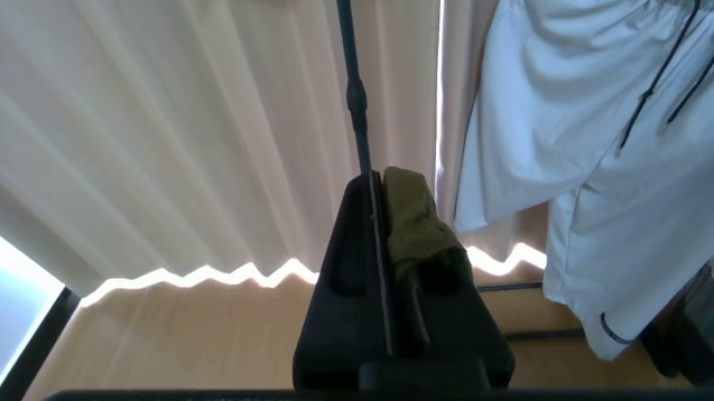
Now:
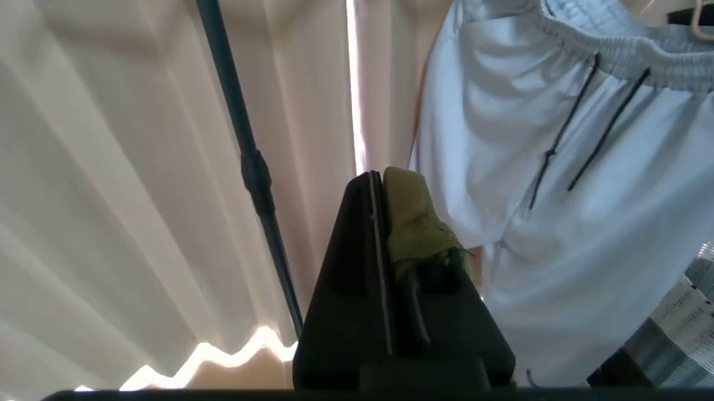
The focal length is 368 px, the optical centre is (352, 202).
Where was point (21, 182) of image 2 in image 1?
[188, 103]
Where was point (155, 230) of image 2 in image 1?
[271, 150]
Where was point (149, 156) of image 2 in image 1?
[275, 88]
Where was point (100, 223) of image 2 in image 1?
[232, 142]
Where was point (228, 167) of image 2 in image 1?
[331, 101]
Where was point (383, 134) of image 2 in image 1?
[462, 80]
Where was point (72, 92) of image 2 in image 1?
[231, 34]
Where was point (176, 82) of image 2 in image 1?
[301, 29]
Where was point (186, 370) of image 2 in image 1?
[279, 277]
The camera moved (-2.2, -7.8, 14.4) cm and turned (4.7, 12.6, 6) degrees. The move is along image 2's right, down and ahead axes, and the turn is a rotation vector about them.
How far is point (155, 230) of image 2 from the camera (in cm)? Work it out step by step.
In image 1: (271, 150)
Lens distortion: small
Without the rotation = (271, 150) rotated by (-4.7, -12.6, -6) degrees = (177, 191)
Parallax in y = 191 - 230 = -39 px
Pixels from centre = 191 - 202 = -11 px
Depth = (focal length * move down - pixels from centre * move ahead) / parallax = (368 * (-7.8) - (-11) * 14.4) / (-39) = (-2870.4 - (-158.4)) / (-39) = -2712 / (-39) = 69.5 cm
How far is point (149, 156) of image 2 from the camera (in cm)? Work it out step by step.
In image 1: (275, 88)
Lens distortion: small
Without the rotation = (275, 88) rotated by (-4.7, -12.6, -6) degrees = (177, 126)
Parallax in y = 126 - 156 = -30 px
Pixels from centre = 126 - 202 = -76 px
Depth = (focal length * move down - pixels from centre * move ahead) / parallax = (368 * (-7.8) - (-76) * 14.4) / (-30) = (-2870.4 - (-1094.4)) / (-30) = -1776 / (-30) = 59.2 cm
